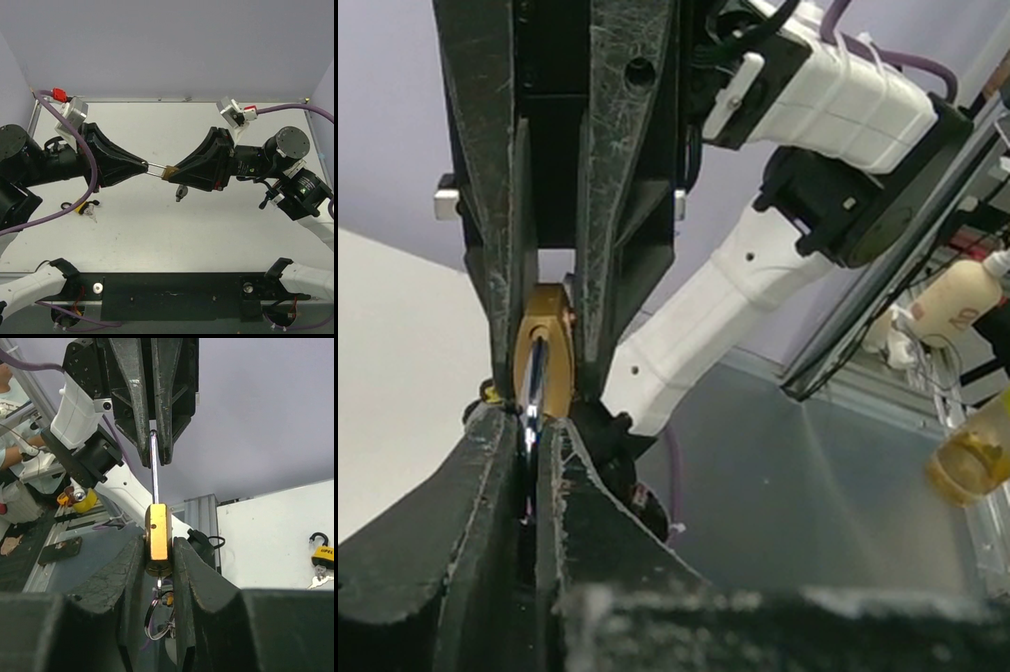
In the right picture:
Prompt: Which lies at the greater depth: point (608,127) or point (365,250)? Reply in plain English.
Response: Point (365,250) is the farther one.

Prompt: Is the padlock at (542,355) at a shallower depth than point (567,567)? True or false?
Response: false

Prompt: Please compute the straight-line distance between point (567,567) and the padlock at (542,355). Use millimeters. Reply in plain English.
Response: The distance is about 98 mm.

